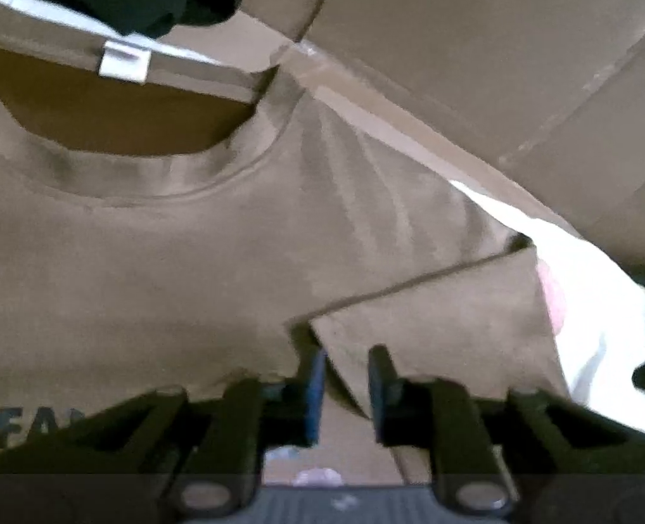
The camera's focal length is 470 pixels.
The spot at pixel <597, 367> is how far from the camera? ~11.5 inches
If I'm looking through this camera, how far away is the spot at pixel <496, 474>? ~2.5 inches
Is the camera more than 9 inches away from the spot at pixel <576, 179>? Yes
